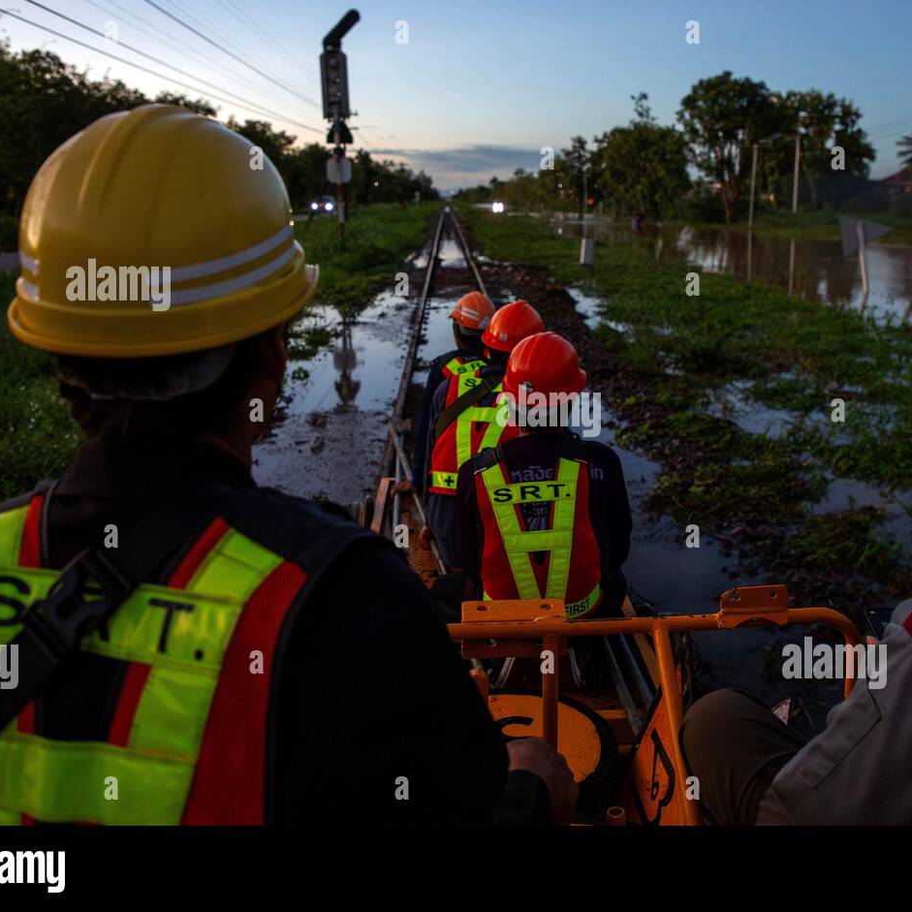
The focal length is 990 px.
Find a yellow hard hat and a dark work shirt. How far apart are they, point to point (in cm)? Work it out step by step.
Yellow hard hat: pixel (156, 240), depth: about 86.0 cm
Dark work shirt: pixel (327, 672), depth: about 79.8 cm
Gap in the image plane: about 39.6 cm
Depth gap = 86.0 - 79.8 = 6.2 cm
Total distance = sqrt(gap in the image plane^2 + depth gap^2) = sqrt(39.6^2 + 6.2^2) = 40.1 cm
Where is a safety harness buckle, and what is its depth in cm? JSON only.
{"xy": [74, 604], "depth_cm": 78.7}
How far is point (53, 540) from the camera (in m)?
0.831
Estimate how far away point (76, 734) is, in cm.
78.6
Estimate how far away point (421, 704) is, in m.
0.828
